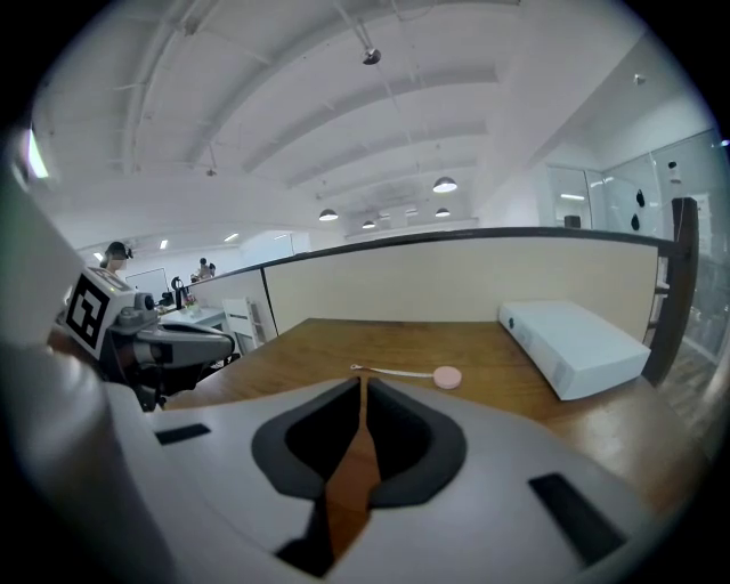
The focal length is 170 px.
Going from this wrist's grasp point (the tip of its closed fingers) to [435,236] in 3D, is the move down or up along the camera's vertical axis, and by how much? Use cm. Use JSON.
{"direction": "up", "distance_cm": 22.1}

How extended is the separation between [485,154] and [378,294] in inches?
184.33

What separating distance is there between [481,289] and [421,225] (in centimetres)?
560.5

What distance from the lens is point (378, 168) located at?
12.725 ft

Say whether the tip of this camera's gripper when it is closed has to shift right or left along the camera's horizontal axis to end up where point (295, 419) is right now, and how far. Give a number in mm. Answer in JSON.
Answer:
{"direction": "left", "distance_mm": 21}

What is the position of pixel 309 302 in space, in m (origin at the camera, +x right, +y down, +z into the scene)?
(-0.251, 0.042, 0.714)

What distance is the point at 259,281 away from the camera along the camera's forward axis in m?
0.822

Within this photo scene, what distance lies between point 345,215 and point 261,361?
643.4 centimetres

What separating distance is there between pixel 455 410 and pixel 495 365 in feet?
1.065

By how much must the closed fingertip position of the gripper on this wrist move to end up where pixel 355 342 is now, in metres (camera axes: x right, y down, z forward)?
(-0.029, 0.088, 0.369)

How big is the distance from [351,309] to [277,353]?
0.976 feet

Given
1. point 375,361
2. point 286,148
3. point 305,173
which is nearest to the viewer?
point 375,361

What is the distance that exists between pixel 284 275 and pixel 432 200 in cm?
572.2

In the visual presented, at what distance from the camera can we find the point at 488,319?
1.518ft

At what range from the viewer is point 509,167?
2.235 m

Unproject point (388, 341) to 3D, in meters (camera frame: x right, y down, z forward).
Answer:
(0.055, 0.133, 0.456)

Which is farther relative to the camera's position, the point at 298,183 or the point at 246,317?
the point at 298,183

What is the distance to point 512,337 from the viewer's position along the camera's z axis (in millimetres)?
356

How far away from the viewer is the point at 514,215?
260.4cm

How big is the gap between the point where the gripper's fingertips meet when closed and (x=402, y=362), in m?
0.285

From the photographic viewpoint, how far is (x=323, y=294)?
67.5cm

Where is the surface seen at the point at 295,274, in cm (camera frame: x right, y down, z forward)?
(-31.2, -8.1, 70.7)

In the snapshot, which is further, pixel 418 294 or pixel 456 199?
pixel 456 199

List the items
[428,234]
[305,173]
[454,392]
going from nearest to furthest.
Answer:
[454,392] < [428,234] < [305,173]

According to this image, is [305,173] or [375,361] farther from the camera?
[305,173]

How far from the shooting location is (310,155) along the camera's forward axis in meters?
3.116

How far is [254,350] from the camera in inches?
18.66
